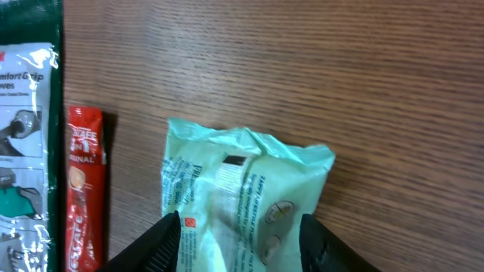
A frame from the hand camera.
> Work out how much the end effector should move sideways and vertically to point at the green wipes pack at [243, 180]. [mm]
Right: 2 millimetres / up: 15 millimetres
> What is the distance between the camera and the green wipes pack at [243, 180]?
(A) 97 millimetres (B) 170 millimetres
A
